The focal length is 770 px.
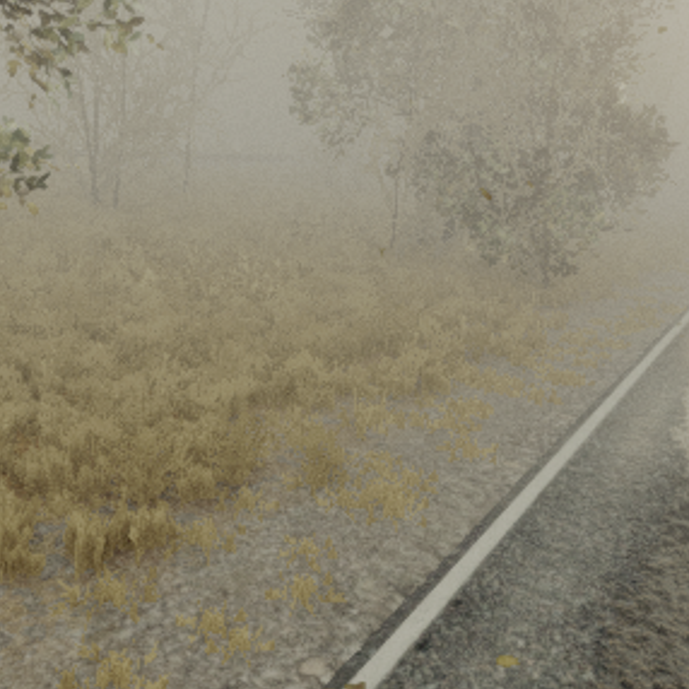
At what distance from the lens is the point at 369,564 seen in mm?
6776

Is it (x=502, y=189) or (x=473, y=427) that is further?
(x=502, y=189)

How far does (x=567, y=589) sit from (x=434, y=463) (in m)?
2.66

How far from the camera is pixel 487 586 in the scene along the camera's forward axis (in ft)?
20.6

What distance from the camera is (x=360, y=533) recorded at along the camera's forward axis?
7.24 metres

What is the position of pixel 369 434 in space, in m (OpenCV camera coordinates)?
(0.33, 1.01, 9.38)

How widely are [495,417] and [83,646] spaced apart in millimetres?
6102

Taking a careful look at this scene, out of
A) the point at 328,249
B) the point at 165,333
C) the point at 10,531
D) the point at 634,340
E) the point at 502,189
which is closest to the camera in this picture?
the point at 10,531

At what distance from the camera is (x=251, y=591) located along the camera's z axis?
631 centimetres

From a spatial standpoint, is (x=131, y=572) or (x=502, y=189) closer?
(x=131, y=572)

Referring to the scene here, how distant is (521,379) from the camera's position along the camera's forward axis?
11.9 meters

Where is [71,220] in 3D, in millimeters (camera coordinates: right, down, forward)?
(-6651, -3147, 19151)

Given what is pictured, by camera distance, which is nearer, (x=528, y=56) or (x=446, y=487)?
(x=446, y=487)

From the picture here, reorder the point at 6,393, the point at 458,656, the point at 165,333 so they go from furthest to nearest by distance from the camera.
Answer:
the point at 165,333
the point at 6,393
the point at 458,656

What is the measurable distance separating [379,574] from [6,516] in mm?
2912

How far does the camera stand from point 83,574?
6.35 meters

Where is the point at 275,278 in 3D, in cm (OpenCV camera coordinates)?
(-136, -143, 1578)

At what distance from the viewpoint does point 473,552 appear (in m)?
6.78

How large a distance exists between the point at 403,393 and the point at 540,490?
3122 mm

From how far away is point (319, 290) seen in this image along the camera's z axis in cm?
1533

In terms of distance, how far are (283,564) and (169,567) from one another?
889 mm

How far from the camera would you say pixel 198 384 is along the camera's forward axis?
9.83 metres

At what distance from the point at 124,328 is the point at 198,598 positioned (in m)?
5.32
